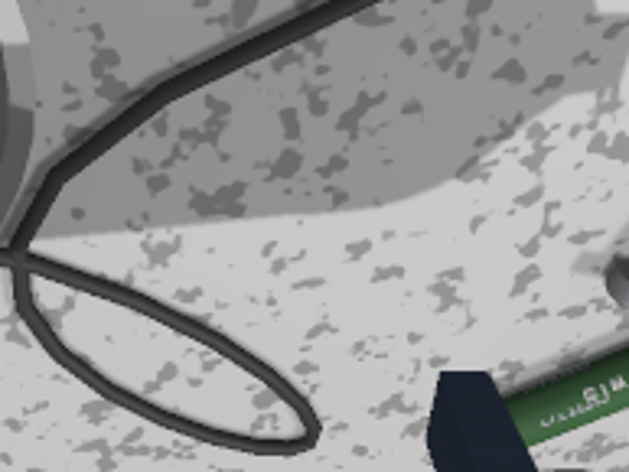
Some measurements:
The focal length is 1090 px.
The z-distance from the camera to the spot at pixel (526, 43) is 0.232 metres.
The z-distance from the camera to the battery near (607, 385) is 0.290 metres.
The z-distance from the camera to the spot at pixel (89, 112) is 0.214 metres.
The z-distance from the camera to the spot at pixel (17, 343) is 0.246 metres.
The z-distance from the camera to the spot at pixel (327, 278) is 0.258 metres.
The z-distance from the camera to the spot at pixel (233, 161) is 0.230 metres.
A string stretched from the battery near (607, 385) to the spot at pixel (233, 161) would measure 0.120 metres.
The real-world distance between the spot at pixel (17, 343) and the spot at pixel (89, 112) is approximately 0.064 metres.
